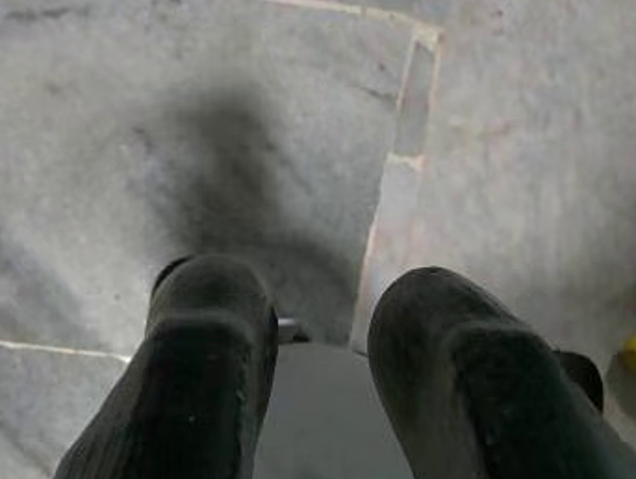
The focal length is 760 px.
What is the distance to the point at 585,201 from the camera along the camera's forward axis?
26.66 inches

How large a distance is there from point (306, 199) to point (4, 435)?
312 millimetres

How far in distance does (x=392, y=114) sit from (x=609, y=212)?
8.39 inches

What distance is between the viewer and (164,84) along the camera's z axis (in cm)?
61.7

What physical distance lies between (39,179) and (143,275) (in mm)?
116

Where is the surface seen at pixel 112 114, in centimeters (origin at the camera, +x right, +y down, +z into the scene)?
(-17.0, -10.3, 61.0)

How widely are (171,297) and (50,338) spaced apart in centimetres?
55.9

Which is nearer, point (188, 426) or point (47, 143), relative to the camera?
point (188, 426)

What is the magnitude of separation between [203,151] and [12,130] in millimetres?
156

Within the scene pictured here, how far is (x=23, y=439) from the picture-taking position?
1.947 feet

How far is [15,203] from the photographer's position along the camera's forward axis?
0.597 m

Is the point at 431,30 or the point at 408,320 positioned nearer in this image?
the point at 408,320

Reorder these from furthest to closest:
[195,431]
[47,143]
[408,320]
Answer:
[47,143] > [408,320] > [195,431]

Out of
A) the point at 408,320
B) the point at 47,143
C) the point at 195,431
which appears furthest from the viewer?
the point at 47,143

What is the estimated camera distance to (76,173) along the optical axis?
605 millimetres

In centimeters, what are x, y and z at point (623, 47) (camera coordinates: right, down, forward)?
(27.3, -17.2, 68.8)

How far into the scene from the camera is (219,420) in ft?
0.203

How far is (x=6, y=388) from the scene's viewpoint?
0.592 metres

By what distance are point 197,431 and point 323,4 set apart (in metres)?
0.620

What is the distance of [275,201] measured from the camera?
0.630m

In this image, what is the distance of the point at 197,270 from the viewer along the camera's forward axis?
0.089 metres

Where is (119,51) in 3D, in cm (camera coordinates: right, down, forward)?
(-16.4, -15.6, 61.2)

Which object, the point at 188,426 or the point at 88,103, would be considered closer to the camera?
the point at 188,426
